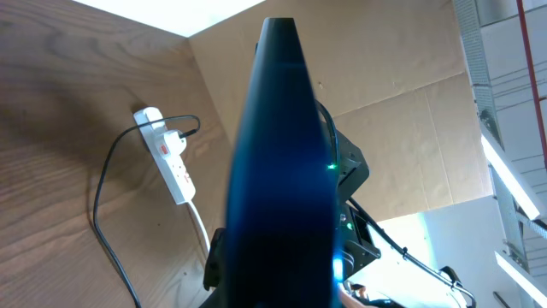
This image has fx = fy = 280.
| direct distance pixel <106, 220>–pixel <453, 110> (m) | 0.925 |
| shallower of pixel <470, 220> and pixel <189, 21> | pixel <189, 21> |
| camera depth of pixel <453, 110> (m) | 0.834 |
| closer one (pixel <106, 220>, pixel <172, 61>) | pixel <106, 220> |
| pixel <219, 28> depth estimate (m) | 0.883 |
